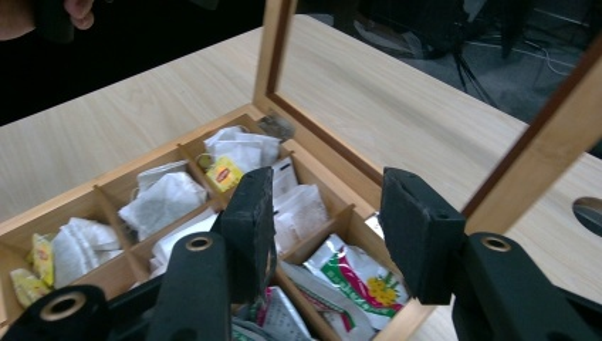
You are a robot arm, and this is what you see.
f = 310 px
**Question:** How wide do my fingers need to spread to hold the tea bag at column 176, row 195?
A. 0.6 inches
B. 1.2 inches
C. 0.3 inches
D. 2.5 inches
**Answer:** B

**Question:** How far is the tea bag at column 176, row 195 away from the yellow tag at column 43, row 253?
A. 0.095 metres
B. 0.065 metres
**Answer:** A

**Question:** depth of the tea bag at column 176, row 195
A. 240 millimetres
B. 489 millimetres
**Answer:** A

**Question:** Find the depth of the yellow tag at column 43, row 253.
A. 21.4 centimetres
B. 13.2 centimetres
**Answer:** A

